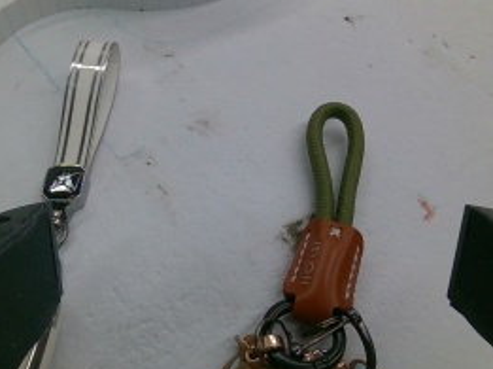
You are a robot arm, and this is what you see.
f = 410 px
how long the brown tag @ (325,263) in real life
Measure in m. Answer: 0.038 m
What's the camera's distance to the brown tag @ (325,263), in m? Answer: 0.145 m
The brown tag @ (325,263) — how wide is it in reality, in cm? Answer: 2.3 cm
